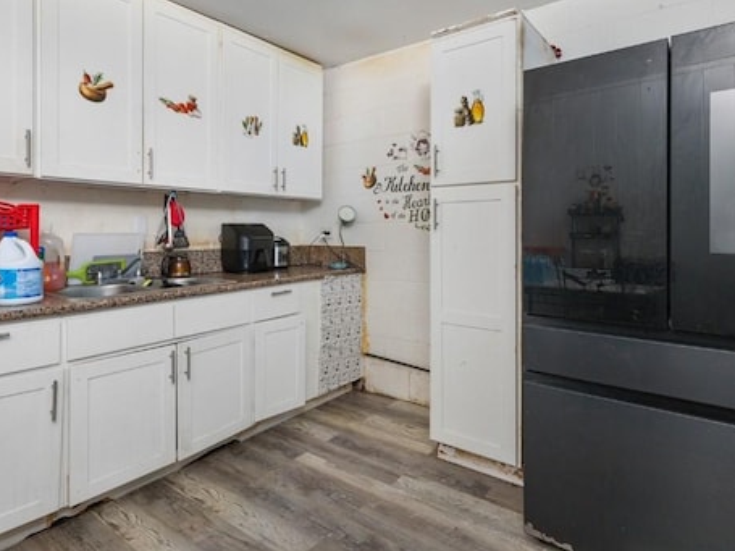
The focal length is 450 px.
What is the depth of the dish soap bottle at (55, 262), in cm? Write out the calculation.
Opposite edges: (50, 231), (55, 291)
Real span ≈ 28.9 cm
Span in the image = √((55 − 50)² + (291 − 231)²) = 60 px
Depth = focal length × real span / span in the image = 450 × 28.9 / 60 = 216.8 cm
